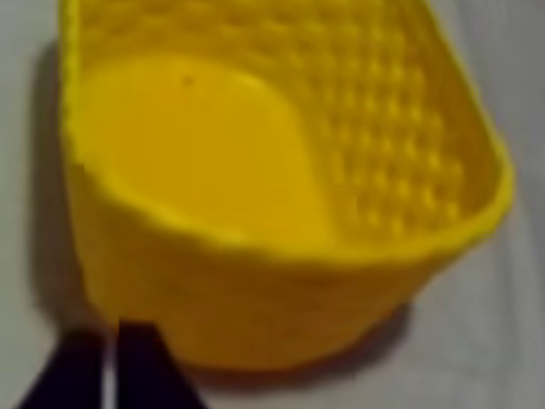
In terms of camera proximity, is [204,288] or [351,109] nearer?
[204,288]

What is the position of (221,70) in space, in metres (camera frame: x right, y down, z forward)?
(-0.028, -0.075, 0.467)

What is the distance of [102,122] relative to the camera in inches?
16.21

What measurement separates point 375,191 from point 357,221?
0.057 ft

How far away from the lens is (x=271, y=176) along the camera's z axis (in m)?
0.431

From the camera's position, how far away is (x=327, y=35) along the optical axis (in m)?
0.449

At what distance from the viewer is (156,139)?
1.375 ft

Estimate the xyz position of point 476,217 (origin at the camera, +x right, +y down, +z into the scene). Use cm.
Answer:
(7.5, 0.5, 30.3)

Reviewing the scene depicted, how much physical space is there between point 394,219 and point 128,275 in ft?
0.492

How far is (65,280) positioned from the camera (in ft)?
1.143

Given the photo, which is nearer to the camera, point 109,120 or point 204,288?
point 204,288

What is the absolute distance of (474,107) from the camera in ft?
1.147

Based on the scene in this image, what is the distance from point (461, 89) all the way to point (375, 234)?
82 millimetres

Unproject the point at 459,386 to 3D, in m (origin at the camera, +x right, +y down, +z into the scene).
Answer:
(0.090, 0.086, 0.386)

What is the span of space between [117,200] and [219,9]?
22.3cm

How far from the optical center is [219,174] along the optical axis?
0.419 meters

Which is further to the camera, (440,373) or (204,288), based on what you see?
(440,373)

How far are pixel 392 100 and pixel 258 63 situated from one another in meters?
0.093

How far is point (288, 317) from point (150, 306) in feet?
0.162

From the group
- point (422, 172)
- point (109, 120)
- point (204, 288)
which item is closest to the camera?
point (204, 288)

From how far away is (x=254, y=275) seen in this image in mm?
268

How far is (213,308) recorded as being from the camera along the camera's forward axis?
289 mm

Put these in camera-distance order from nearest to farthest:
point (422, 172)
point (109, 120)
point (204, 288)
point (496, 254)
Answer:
point (204, 288), point (422, 172), point (109, 120), point (496, 254)
